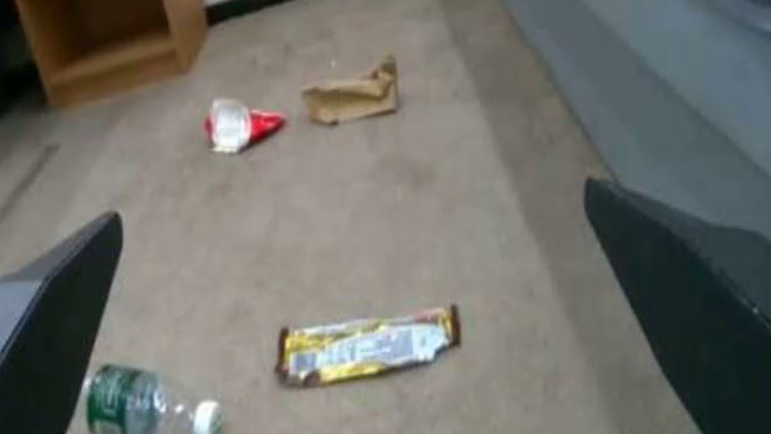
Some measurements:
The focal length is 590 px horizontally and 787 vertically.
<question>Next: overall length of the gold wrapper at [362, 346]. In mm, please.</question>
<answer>~206 mm</answer>
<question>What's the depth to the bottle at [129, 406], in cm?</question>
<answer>~61.1 cm</answer>
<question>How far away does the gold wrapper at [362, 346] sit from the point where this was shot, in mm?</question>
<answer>~658 mm</answer>
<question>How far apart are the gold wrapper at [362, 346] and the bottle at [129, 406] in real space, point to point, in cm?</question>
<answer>~25.4 cm</answer>
